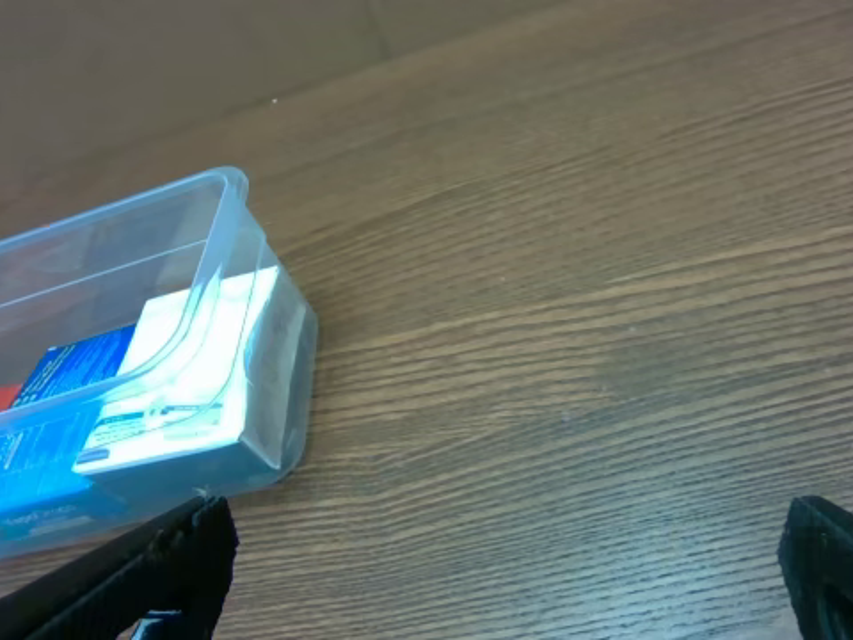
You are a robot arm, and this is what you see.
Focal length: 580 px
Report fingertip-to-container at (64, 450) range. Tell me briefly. I estimate 10.7 in.
